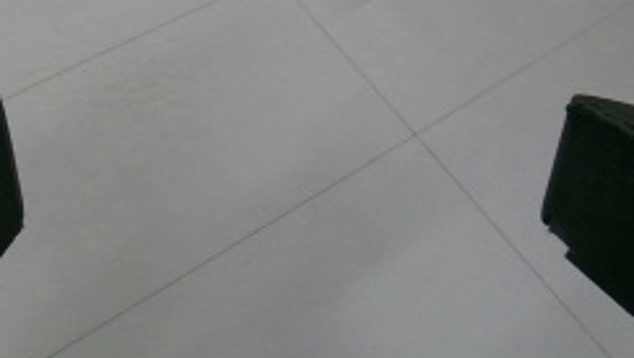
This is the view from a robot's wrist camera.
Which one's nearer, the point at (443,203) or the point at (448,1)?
The point at (443,203)

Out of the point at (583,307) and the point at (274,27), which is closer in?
The point at (583,307)

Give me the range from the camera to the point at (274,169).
19.7cm

